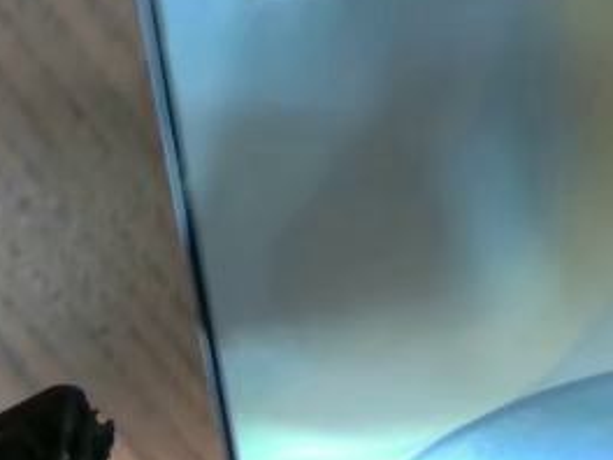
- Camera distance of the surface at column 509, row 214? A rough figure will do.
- 4 inches
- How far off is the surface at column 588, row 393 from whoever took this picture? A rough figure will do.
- 5 inches
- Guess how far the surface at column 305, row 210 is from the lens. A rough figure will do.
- 4 inches
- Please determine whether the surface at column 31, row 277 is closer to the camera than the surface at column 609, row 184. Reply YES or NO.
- NO
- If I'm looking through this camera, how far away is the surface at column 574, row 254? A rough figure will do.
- 4 inches
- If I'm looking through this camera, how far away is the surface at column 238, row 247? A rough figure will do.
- 5 inches
